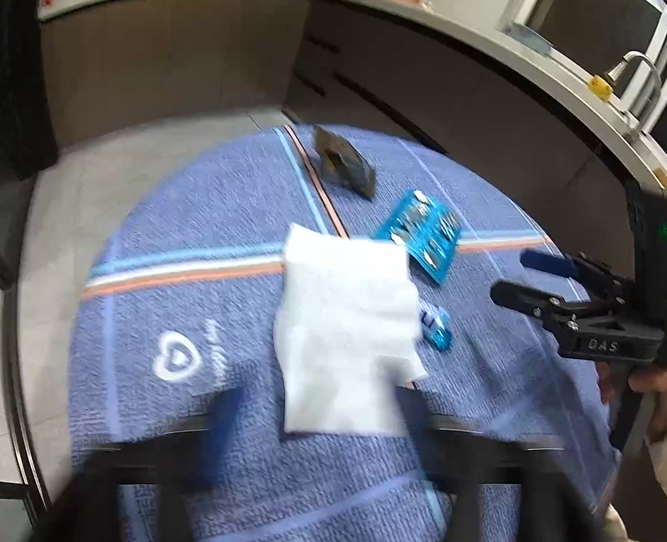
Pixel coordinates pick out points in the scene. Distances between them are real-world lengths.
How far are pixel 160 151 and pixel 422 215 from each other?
4.043 ft

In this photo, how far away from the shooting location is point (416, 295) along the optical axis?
0.189m

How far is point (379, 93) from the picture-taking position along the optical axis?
93.0 cm

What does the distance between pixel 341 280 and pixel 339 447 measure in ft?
0.324

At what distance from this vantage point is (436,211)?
264mm

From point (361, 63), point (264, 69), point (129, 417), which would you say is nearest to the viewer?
point (129, 417)

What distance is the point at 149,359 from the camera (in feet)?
0.423

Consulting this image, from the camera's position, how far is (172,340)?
5.49 inches

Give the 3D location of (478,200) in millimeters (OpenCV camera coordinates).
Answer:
(179, -89, 333)

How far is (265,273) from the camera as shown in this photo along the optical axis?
0.183m

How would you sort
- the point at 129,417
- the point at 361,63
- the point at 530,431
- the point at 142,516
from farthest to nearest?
1. the point at 361,63
2. the point at 530,431
3. the point at 129,417
4. the point at 142,516

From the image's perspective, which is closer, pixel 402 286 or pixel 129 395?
pixel 129 395

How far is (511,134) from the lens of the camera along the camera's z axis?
0.618 meters

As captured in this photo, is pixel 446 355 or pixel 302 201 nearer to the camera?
pixel 446 355

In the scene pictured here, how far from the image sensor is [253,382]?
14.1 centimetres

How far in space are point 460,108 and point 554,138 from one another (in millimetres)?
287

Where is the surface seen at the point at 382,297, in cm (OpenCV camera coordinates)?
(3.0, 1.6, 18.4)

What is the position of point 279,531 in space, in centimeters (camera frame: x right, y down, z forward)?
(-2.4, 12.0, 9.8)

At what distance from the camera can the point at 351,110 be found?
107.8 cm

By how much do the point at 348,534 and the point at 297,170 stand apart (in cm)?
26.8

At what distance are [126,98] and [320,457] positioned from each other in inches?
58.92

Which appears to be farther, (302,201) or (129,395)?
(302,201)

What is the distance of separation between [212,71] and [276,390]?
146.9 cm
